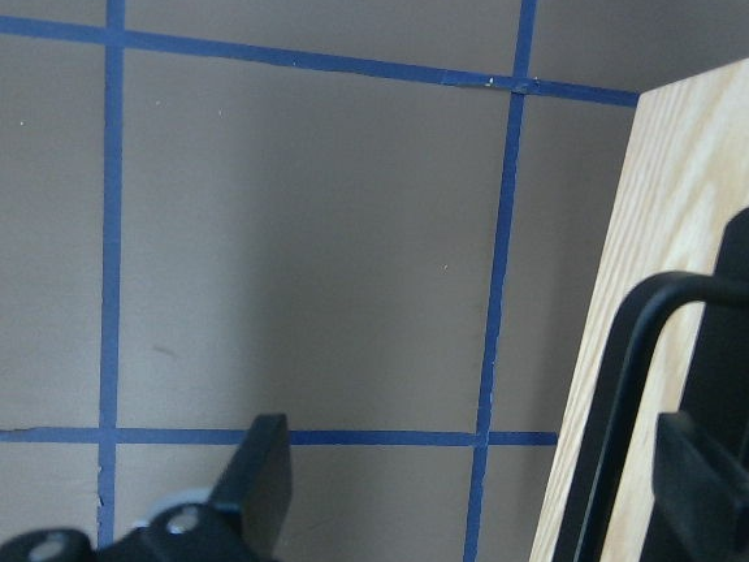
Input: What is the two-direction offset between the gripper axis and the black bar handle located at <624, 402>? Report lengths in mm. Roughly is fine. Answer in JSON. Count right and down as positive.
Output: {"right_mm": 35, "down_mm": -14}
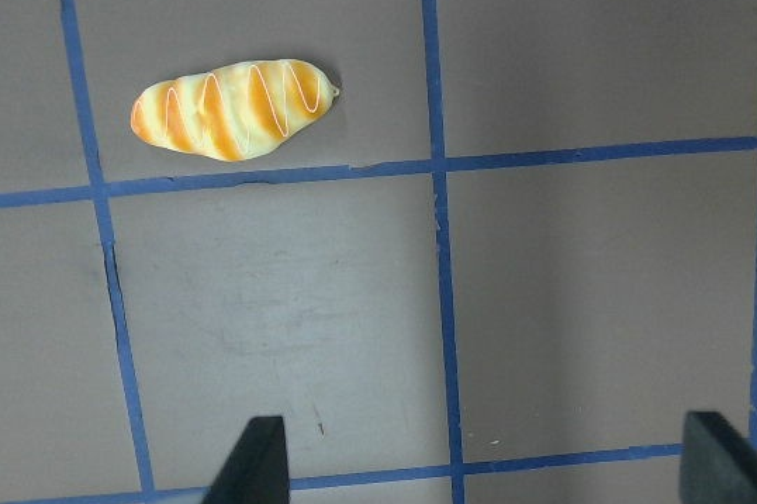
Input: What is the two-direction offset between the gripper axis and the toy bread roll? Report lengths in mm. Roughly is fine. Answer in JSON. Count right and down as positive.
Output: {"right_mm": -150, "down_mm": -84}
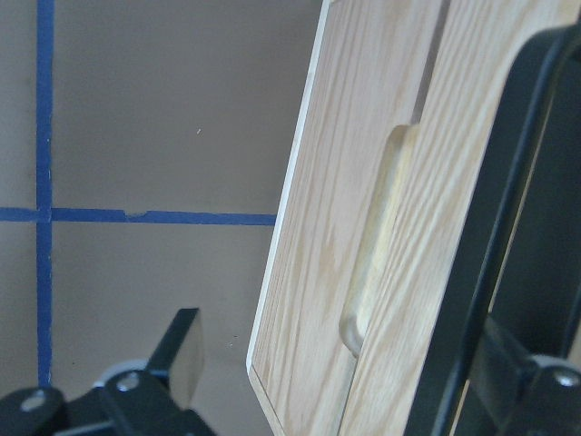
Input: What is the two-direction offset between the gripper axis and the handle bar located at <490, 235>? Report lengths in mm. Roughly is fine. Answer in JSON. Use signs: + is right and down.
Output: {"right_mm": 44, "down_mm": -40}
